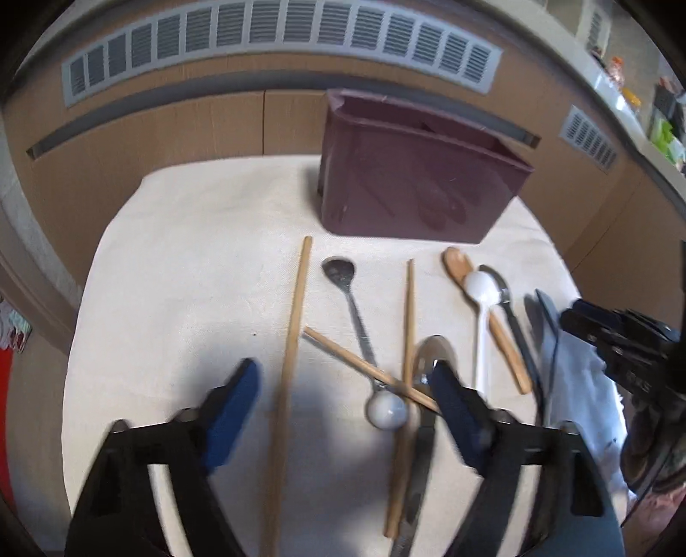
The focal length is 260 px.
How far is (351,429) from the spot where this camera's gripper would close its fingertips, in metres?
0.05

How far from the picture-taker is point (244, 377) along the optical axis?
0.09 meters

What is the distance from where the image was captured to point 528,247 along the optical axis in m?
0.27

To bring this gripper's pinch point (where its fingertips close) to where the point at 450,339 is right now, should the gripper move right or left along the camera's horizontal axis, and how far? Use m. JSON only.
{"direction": "right", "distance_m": 0.080}

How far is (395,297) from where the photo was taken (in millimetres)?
198

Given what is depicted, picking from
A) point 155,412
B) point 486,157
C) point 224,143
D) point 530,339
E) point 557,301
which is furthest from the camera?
point 224,143

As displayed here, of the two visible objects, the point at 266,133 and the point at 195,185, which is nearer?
the point at 195,185

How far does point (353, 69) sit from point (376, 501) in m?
0.39

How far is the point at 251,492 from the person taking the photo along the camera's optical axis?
10.8 centimetres

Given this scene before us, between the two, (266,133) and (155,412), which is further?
(266,133)

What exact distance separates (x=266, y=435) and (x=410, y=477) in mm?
87

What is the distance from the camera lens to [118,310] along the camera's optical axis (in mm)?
151

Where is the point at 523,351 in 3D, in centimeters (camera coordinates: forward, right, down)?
(18.5, 15.5, 5.3)

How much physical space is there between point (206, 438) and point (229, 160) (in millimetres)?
321

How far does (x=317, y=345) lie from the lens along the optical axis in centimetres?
16.7

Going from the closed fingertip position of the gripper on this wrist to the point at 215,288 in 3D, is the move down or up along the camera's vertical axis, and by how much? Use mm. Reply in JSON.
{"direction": "up", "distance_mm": 35}

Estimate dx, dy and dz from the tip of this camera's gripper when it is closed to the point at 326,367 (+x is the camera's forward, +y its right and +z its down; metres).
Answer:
(0.029, -0.011, 0.014)

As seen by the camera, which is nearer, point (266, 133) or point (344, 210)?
point (344, 210)

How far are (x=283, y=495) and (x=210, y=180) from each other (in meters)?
0.30

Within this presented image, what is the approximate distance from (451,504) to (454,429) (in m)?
0.10

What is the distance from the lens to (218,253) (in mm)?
196

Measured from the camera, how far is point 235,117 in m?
0.25

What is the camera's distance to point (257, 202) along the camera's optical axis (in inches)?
9.30

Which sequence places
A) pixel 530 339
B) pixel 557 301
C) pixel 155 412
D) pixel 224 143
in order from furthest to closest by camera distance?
pixel 224 143
pixel 557 301
pixel 530 339
pixel 155 412

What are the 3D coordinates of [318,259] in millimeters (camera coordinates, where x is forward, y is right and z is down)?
(208, -20, -24)

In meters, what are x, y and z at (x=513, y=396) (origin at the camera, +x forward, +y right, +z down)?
(0.161, 0.132, 0.083)

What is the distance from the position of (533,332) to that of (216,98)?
16.59 inches
